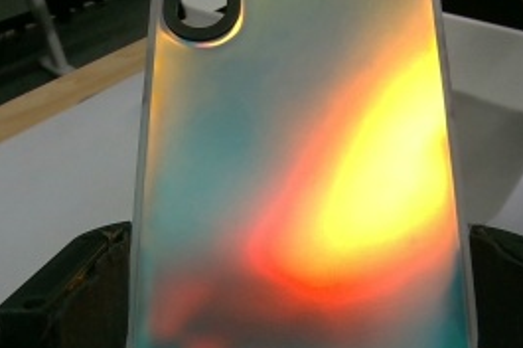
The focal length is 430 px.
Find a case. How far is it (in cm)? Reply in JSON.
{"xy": [298, 246], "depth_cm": 8.4}
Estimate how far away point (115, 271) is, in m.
0.080
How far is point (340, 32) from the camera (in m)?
0.092
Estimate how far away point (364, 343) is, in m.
0.081
